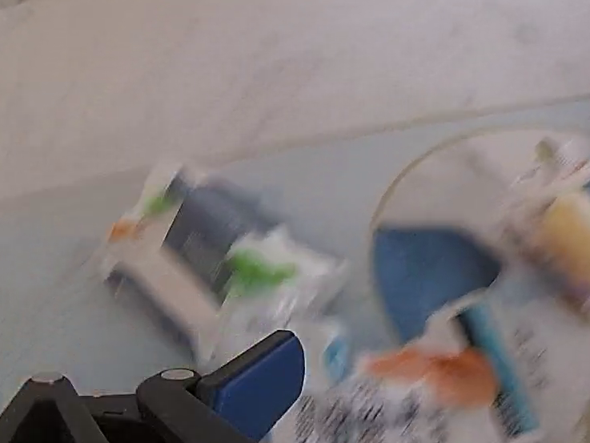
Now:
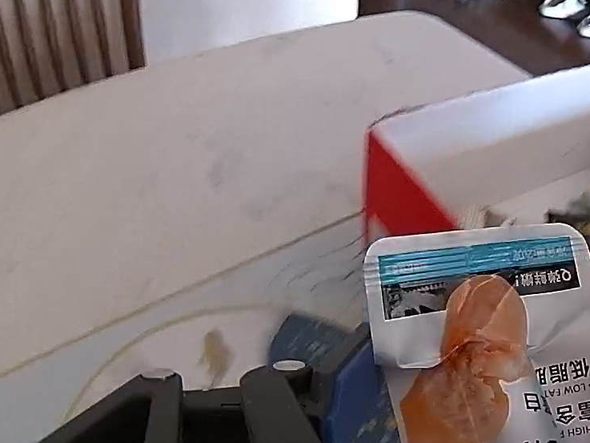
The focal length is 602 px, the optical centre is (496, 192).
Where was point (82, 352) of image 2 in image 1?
[408, 136]
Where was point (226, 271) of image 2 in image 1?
[545, 103]
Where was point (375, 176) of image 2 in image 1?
out of view
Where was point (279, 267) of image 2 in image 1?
out of view
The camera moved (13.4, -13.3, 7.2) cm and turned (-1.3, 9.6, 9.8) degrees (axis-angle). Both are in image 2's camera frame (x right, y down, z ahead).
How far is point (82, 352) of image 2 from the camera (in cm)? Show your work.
Match in image 1: (408, 136)
Lens distortion: too large to triangulate
Depth by eye: about 30.7 cm
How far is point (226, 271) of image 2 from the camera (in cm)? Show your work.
Match in image 1: (545, 103)
Lens distortion: too large to triangulate
Depth by eye: about 38.2 cm
